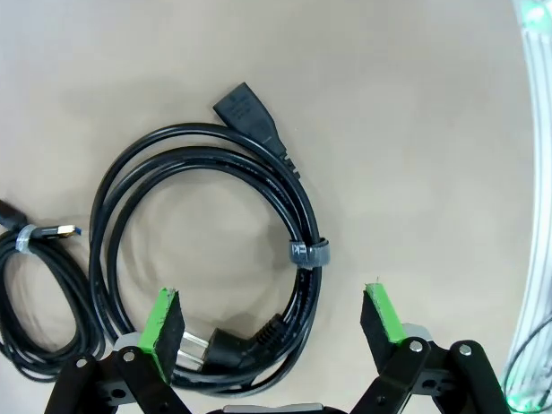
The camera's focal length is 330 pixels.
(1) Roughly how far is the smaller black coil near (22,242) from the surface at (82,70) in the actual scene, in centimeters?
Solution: 12.4 centimeters
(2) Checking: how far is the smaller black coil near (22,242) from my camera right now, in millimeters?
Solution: 174 millimeters
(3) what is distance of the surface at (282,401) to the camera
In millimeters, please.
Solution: 217 millimeters
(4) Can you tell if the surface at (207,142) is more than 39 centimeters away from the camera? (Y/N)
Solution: N
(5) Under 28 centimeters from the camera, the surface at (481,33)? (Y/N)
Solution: Y
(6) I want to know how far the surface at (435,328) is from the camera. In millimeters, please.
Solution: 211 millimeters
